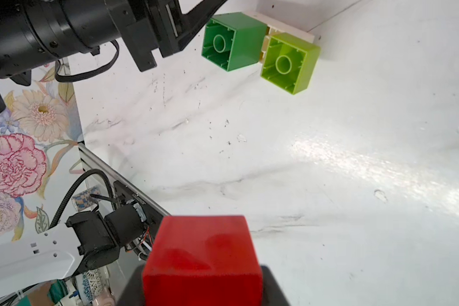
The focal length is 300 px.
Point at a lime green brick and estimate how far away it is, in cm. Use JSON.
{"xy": [291, 58], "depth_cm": 21.1}
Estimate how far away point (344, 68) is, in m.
0.225
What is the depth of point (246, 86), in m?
0.301
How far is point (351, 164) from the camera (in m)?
0.240
